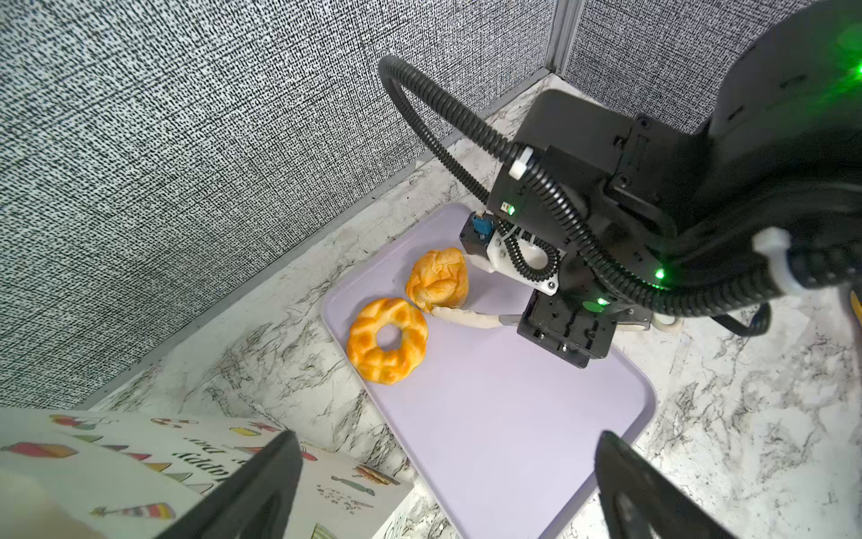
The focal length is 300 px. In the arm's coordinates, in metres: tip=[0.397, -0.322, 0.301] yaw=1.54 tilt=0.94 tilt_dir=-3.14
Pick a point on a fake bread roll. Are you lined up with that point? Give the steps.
Fake bread roll: pixel (437, 279)
Going straight down, the gripper lands at: (453, 443)
Gap right in the image ≈ -0.014 m
Gap up in the image ≈ 0.176 m
Image right, in the arm's axes = (cos(yaw), sin(yaw)) = (cos(1.54), sin(1.54)) = (0.031, 1.000)
Image up, in the arm's axes = (-sin(yaw), cos(yaw)) = (-1.000, 0.031)
Move = gap right * image right + gap up * image up = -0.014 * (0.031, 1.000) + 0.176 * (-1.000, 0.031) = (-0.176, -0.009) m
Target = tip + move = (0.397, -0.322) + (-0.176, -0.009) = (0.221, -0.331) m
Distance to move = sqrt((-0.176)^2 + (-0.009)^2) = 0.176 m
Lined up (within 0.02 m)? 0.176 >= 0.02, so no
